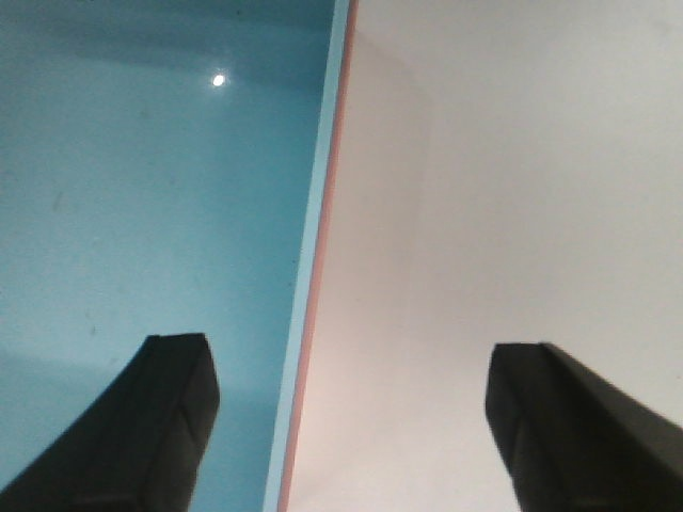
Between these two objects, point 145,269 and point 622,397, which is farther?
point 145,269

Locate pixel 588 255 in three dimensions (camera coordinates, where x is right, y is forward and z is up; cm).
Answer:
(14.0, 29.7, -0.9)

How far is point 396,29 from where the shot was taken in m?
0.31

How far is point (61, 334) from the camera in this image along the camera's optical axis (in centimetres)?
27.9

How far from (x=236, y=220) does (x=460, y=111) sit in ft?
0.46

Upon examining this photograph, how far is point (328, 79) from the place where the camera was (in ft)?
0.57

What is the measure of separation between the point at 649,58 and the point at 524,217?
0.11 m

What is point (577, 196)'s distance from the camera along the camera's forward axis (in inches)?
11.74

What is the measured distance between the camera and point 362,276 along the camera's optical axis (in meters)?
0.30

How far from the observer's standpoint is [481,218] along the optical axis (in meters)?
0.30

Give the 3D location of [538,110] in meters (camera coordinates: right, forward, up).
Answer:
(0.113, 0.300, 0.073)

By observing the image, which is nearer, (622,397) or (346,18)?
(622,397)

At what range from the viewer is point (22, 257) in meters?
0.28

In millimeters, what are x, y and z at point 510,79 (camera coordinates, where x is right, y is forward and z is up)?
(97, 302, 91)

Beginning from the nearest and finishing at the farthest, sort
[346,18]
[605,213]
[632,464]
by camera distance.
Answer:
[632,464] < [346,18] < [605,213]

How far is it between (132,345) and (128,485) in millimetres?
224

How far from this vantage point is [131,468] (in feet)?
0.25

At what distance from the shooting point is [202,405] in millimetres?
104

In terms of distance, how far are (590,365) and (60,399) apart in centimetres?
29.0

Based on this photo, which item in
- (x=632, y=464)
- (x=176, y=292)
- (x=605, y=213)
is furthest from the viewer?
(x=605, y=213)

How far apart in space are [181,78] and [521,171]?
0.639 feet

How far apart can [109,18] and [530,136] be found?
249mm

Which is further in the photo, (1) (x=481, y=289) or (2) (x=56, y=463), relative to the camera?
(1) (x=481, y=289)
